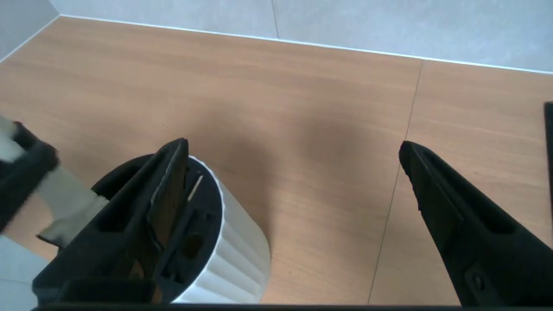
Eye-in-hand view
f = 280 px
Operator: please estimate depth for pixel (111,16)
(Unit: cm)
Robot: 82.6
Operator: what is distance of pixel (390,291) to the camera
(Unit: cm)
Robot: 35.6
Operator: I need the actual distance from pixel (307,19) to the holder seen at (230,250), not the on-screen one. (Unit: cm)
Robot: 51.1
